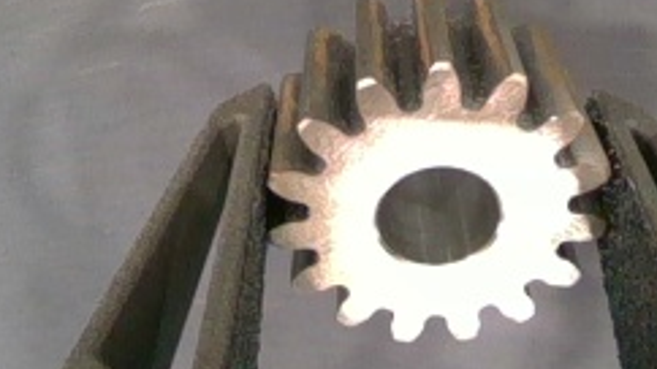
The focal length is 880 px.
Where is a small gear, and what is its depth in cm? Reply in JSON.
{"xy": [441, 156], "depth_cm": 10.4}
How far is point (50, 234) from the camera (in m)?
0.172
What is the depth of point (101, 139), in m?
0.164
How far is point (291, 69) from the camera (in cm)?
16.1
